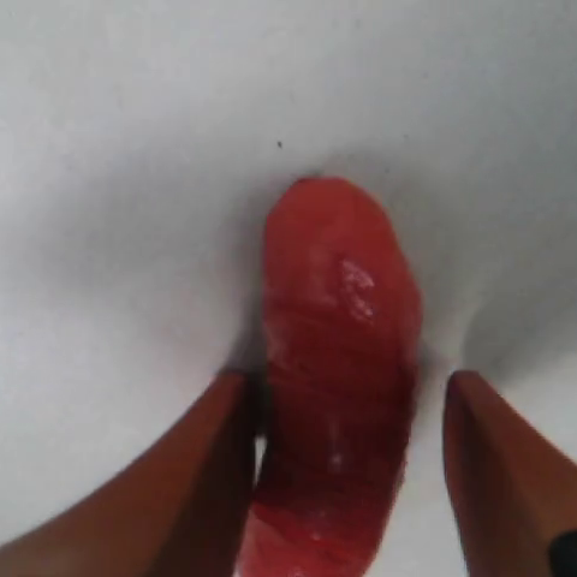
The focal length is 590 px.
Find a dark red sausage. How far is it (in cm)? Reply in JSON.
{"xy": [341, 326], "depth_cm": 9.8}
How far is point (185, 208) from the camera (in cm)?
10.9
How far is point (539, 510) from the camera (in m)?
0.076
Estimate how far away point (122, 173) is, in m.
0.104
